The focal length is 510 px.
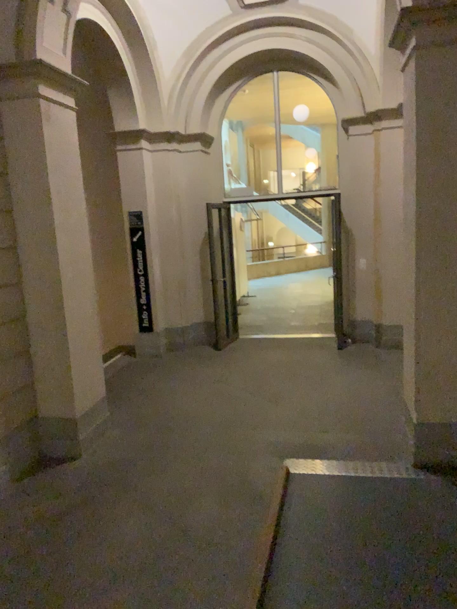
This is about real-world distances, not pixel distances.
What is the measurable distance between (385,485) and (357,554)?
88 cm

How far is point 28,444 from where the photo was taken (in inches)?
158

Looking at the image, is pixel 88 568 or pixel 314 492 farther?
pixel 314 492

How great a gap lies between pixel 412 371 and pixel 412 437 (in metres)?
0.54

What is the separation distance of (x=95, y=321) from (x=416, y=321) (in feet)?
9.09

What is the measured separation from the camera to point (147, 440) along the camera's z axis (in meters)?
4.46

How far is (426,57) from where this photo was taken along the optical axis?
3307mm

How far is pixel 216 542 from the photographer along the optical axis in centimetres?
300

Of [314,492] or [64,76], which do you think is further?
[64,76]

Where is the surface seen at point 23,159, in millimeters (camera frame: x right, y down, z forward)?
(-1609, -1122, 3977)

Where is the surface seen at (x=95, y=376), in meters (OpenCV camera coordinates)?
(-1.23, 0.67, 4.64)

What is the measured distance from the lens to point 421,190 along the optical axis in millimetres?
3406

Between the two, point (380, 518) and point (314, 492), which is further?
point (314, 492)

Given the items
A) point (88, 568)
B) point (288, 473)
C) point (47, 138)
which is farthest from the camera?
point (47, 138)

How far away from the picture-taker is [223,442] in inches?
170

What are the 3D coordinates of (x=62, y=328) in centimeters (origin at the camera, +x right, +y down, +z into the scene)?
(-136, 21, 412)

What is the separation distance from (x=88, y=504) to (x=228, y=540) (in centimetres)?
107

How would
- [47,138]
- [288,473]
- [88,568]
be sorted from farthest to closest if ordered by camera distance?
[47,138] → [288,473] → [88,568]

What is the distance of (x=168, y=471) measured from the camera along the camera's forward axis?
388 cm

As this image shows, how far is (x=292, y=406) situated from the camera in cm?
498

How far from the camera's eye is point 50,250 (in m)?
4.03

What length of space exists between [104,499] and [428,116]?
133 inches

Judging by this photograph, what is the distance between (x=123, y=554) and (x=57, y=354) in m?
1.78
